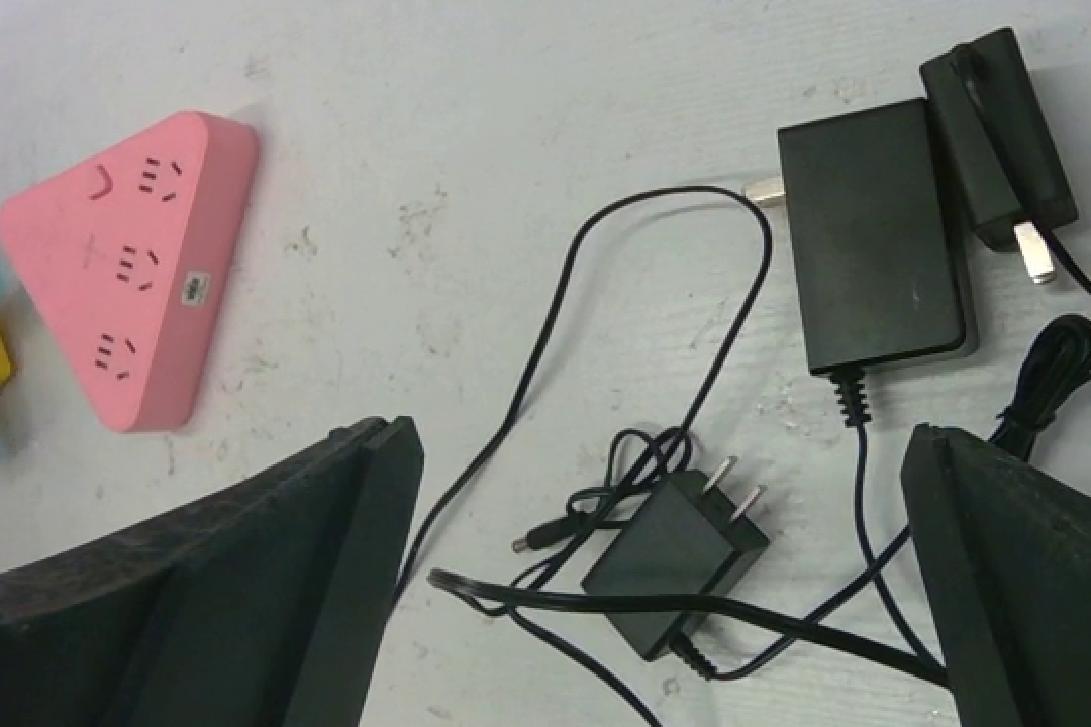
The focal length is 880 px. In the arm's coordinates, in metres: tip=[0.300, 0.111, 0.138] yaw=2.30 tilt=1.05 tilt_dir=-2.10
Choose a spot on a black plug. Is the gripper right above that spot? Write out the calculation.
Black plug: pixel (691, 542)
Spot straight below the gripper: (860, 428)
Error right in the image: about -0.050 m
Error up in the image: about -0.035 m
Image right, in the arm's axes = (cos(yaw), sin(yaw)) = (cos(2.30), sin(2.30)) = (-0.666, 0.746)
Image up, in the arm's axes = (-sin(yaw), cos(yaw)) = (-0.746, -0.666)
Move = error right * image right + error up * image up = -0.050 * (-0.666, 0.746) + (-0.035) * (-0.746, -0.666) = (0.059, -0.014) m
New position = tip + move = (0.300, 0.111) + (0.059, -0.014) = (0.359, 0.097) m
Length of the move = sqrt(0.059^2 + (-0.014)^2) = 0.061 m
Lined up (within 0.02 m)? 0.061 >= 0.02, so no
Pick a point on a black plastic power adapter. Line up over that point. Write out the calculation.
Black plastic power adapter: pixel (1001, 164)
Spot straight below the gripper: (860, 428)
Error right in the image: about 0.044 m
Error up in the image: about 0.067 m
Image right, in the arm's axes = (cos(yaw), sin(yaw)) = (cos(2.30), sin(2.30)) = (-0.666, 0.746)
Image up, in the arm's axes = (-sin(yaw), cos(yaw)) = (-0.746, -0.666)
Move = error right * image right + error up * image up = 0.044 * (-0.666, 0.746) + 0.067 * (-0.746, -0.666) = (-0.079, -0.012) m
New position = tip + move = (0.300, 0.111) + (-0.079, -0.012) = (0.221, 0.099) m
Length of the move = sqrt((-0.079)^2 + (-0.012)^2) = 0.080 m
Already lined up (within 0.02 m)? 0.080 >= 0.02, so no
